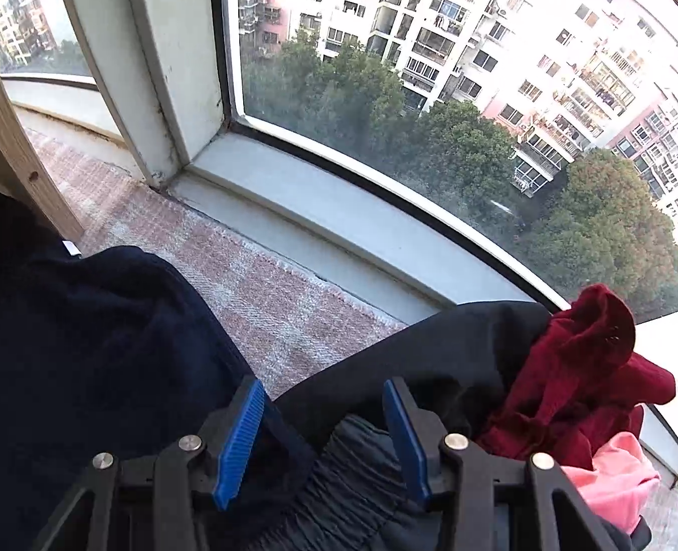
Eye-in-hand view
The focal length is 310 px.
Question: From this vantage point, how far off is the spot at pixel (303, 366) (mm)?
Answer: Around 258 mm.

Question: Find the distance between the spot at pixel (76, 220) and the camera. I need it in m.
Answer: It's 0.245 m away.

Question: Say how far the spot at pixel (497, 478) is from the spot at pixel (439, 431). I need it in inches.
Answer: That's roughly 1.0 in.

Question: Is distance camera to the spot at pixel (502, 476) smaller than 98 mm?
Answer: yes

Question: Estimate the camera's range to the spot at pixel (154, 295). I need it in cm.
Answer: About 22.2 cm.

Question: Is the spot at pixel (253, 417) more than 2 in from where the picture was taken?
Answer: yes

